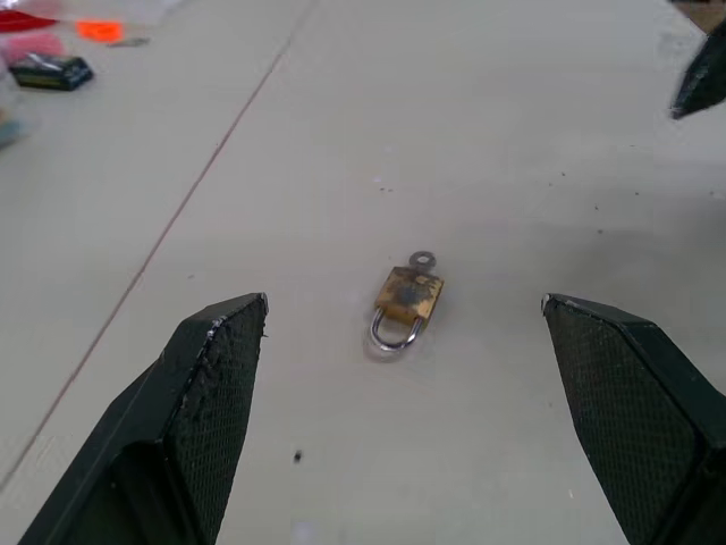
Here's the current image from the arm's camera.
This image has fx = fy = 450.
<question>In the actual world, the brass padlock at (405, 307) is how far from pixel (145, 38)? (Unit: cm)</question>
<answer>Estimated: 37.0 cm.</answer>
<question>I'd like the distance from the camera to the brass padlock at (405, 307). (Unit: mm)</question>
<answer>178 mm or so.</answer>
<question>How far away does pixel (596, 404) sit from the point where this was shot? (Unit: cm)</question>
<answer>8.0 cm from the camera.</answer>
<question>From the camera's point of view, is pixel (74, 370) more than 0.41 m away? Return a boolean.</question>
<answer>false</answer>
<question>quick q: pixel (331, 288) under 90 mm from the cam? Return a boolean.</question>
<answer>false</answer>
